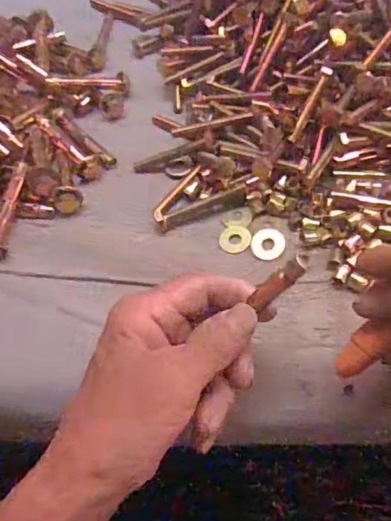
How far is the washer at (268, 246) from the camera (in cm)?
31.2
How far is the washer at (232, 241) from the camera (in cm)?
31.9
